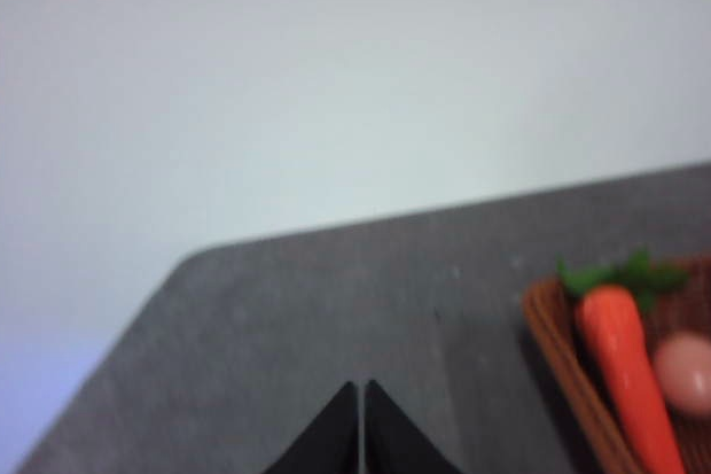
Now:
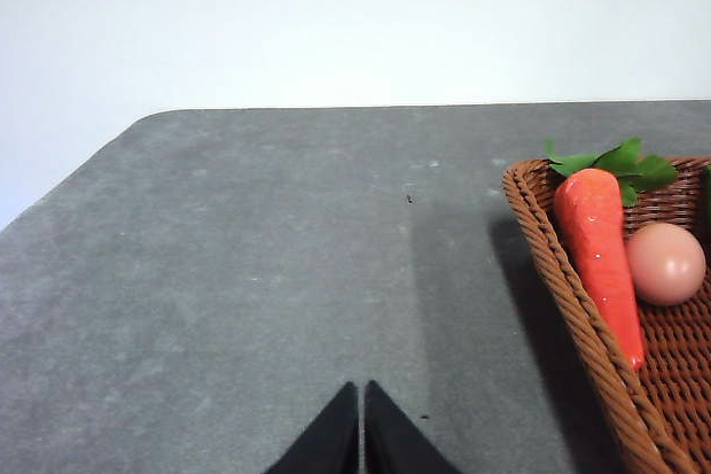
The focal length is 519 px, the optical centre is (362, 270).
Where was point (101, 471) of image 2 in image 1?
out of view
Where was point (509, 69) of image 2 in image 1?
[513, 166]
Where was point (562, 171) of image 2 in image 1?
[578, 288]
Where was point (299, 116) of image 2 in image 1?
[324, 237]
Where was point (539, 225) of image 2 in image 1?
[562, 355]
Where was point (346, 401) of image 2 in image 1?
on the gripper
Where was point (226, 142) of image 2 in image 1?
[260, 276]
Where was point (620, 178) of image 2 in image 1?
[636, 290]
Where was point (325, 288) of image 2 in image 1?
hidden
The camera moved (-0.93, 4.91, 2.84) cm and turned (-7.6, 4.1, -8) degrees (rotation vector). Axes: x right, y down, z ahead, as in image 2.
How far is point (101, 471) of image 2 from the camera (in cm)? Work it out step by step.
Match in image 1: out of view, so can't triangulate
Estimated depth: about 24.1 cm
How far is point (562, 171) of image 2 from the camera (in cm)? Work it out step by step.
Match in image 1: (578, 288)
Lens distortion: small
Corrected for the turn = (578, 288) rotated by (7.6, -4.1, 8) degrees = (536, 246)
Parallax in y = 246 - 171 = 75 px
Pixels from centre = 246 - 270 = -24 px
Depth = (focal length * move down - pixels from centre * move ahead) / parallax = (519 * 4.91 - (-24) * 2.84) / 75 = (2548.29 - (-68.16)) / 75 = 2616.45 / 75 = 34.9 cm
